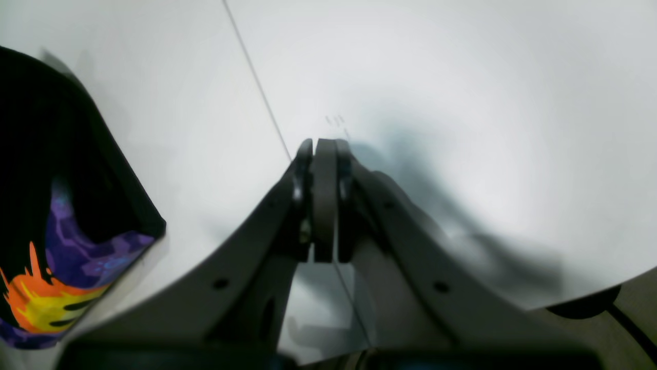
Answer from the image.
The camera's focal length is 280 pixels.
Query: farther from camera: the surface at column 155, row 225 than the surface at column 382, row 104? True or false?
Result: True.
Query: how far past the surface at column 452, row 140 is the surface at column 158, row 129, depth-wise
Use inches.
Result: 2.4 inches.
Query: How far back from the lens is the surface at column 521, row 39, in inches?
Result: 5.1 inches.
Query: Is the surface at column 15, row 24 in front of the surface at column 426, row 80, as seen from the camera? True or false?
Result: False.
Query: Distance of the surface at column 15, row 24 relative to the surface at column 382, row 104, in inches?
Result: 14.4 inches.
